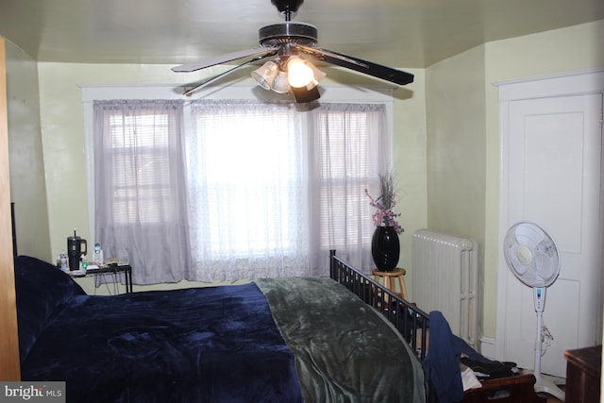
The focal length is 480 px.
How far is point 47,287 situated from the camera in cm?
290

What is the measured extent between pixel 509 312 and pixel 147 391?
2764 millimetres

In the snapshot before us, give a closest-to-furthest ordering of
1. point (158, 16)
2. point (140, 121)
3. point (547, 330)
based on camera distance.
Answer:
point (158, 16) → point (547, 330) → point (140, 121)

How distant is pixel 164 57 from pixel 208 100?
0.52 m

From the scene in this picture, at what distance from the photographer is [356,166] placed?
14.9 feet

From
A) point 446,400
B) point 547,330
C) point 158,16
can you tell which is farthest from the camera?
point 547,330

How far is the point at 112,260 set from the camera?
4.04 m

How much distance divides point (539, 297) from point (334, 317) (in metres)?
1.49

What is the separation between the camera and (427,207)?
4.75 meters

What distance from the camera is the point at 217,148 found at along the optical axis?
430cm

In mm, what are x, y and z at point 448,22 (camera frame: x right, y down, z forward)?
(953, -1165, 3125)

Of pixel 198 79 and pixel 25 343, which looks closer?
pixel 25 343

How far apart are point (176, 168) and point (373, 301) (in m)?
2.10

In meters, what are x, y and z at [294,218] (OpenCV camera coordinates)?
(-0.07, 0.16, 4.45)

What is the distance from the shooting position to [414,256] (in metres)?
4.49

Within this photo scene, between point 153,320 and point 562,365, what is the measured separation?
285 centimetres

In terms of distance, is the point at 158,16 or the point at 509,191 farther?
the point at 509,191

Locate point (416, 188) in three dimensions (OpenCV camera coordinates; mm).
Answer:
(1126, -130, 4727)

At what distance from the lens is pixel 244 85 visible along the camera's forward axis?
433cm

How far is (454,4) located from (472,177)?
5.16ft

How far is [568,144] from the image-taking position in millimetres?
3305

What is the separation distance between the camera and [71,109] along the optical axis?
4105mm

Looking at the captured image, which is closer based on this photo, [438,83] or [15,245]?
[15,245]
